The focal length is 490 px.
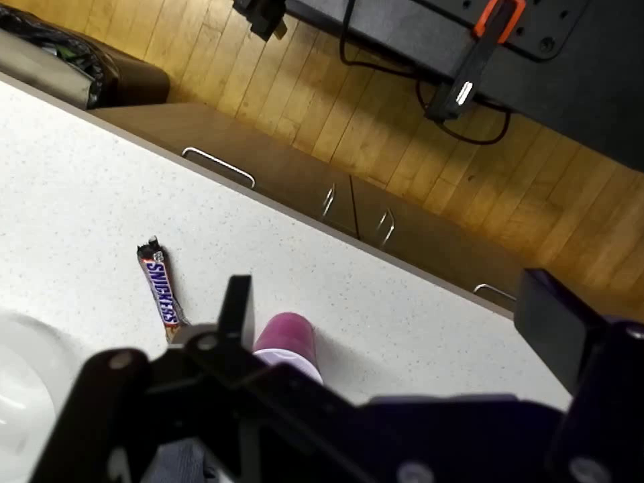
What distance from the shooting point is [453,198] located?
4.825 feet

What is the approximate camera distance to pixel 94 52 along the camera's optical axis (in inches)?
34.76

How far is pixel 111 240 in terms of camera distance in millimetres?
549

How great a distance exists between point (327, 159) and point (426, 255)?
676 mm

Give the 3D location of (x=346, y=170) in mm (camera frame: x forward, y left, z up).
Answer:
(1460, -71, 211)

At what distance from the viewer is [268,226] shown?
538 millimetres

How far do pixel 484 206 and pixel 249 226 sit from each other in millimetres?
1090

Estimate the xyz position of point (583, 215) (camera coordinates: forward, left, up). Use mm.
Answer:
(1471, -752, 76)

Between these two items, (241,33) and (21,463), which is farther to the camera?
(241,33)

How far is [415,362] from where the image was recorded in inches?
22.92

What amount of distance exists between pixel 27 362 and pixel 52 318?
0.214 ft

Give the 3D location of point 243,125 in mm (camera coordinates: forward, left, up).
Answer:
(1350, 217, 320)

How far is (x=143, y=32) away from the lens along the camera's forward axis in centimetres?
139.3

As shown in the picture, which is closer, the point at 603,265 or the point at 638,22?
the point at 638,22

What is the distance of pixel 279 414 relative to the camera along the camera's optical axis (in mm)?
85

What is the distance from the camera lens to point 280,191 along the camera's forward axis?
30.80 inches

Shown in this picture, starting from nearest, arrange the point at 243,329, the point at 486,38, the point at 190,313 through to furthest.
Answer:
the point at 243,329, the point at 486,38, the point at 190,313

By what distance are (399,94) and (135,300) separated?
41.37 inches

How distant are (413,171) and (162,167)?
1.035m

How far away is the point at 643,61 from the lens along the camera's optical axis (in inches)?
17.76

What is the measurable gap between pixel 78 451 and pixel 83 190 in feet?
1.682

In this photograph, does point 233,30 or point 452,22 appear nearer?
point 452,22

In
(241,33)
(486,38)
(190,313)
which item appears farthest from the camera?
(241,33)
